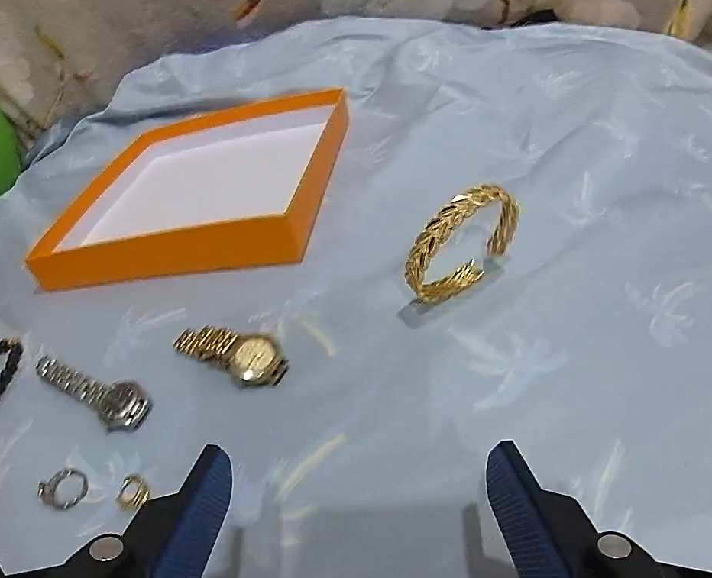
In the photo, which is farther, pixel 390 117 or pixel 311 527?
pixel 390 117

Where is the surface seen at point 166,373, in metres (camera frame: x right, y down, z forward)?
(-0.089, 0.038, 0.207)

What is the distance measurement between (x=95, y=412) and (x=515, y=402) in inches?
7.34

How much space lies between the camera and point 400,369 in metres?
0.185

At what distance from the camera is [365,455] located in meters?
0.158

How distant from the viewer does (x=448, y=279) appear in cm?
21.4

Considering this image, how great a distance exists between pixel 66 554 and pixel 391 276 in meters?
0.193

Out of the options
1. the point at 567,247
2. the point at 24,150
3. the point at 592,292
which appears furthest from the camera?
the point at 24,150

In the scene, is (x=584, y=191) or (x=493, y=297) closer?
(x=493, y=297)

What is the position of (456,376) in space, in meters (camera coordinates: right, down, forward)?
(0.039, 0.033, 0.177)

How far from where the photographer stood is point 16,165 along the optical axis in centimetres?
56.3

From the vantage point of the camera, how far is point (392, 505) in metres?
0.141

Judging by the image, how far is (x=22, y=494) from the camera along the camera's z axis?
0.535 ft

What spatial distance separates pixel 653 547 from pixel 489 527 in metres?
0.055

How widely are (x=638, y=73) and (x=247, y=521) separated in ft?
1.559

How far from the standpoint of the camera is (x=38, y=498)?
16.0cm

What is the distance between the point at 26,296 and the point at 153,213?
12.0 centimetres

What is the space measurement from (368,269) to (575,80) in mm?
275

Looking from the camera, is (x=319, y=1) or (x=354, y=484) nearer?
(x=354, y=484)

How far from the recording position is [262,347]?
19.7 centimetres

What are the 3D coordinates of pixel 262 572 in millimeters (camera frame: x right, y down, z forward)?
(-30, 90, 129)

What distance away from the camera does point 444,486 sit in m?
0.143

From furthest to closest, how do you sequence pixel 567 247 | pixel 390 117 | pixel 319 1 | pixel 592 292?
pixel 319 1 → pixel 390 117 → pixel 567 247 → pixel 592 292
